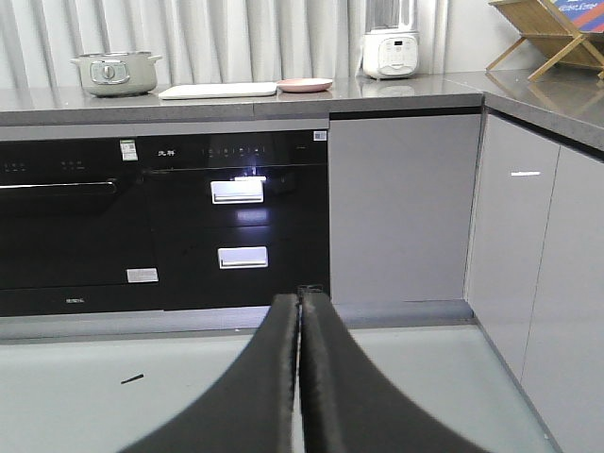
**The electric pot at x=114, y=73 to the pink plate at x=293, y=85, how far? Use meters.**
0.58

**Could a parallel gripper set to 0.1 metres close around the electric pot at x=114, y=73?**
no

